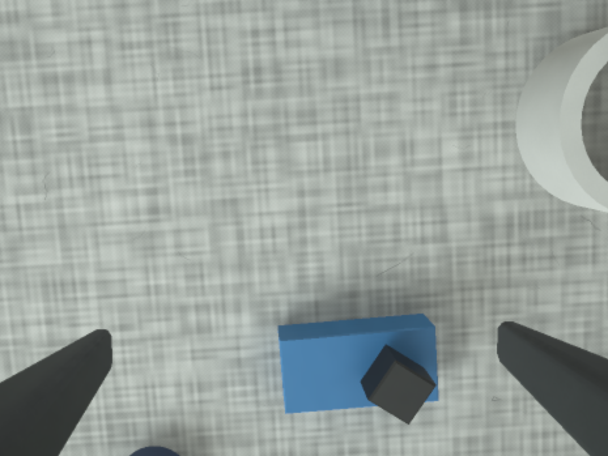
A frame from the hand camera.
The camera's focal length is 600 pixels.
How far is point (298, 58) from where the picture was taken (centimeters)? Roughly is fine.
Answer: About 32 centimeters.
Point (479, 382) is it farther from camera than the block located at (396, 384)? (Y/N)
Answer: Y.
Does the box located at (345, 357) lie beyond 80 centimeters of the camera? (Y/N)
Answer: N.
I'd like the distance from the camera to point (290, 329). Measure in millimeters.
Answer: About 336 millimeters.
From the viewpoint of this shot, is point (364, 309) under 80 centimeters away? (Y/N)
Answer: Y.
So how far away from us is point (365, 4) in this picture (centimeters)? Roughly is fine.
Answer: About 32 centimeters.
